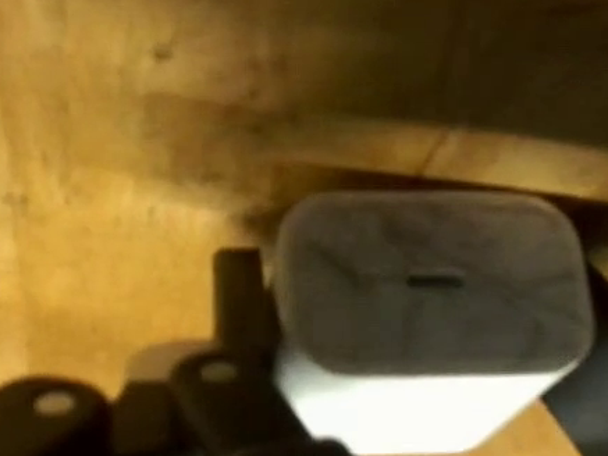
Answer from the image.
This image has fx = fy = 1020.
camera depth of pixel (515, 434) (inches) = 10.2
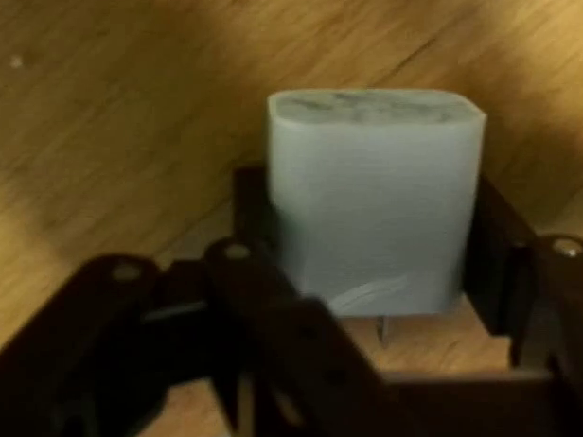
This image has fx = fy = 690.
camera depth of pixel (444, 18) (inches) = 5.9
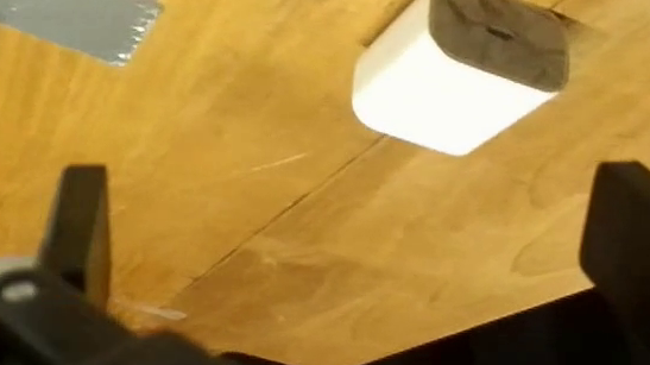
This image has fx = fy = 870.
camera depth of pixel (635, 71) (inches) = 10.7
